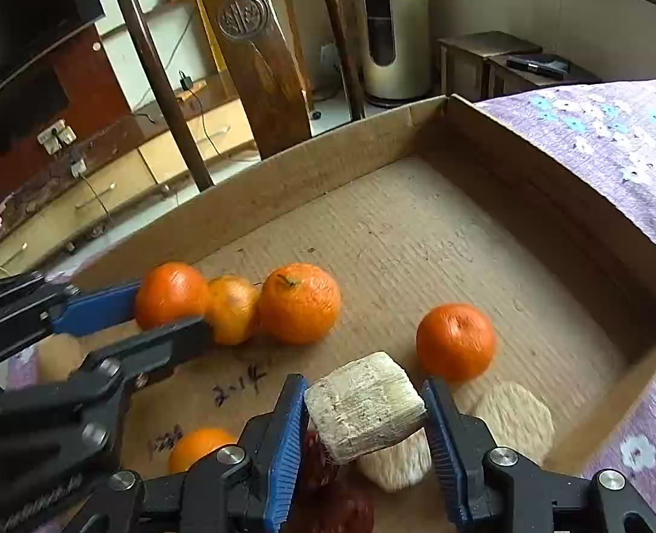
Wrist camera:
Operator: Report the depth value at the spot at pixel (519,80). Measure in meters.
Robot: 0.965
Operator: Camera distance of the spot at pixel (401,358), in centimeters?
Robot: 16.2
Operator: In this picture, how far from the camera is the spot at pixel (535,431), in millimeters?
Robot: 108
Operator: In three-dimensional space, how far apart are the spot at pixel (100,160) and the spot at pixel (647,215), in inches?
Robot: 70.9
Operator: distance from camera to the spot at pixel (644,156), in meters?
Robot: 0.232
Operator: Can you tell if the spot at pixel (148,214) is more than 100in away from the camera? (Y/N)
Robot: N
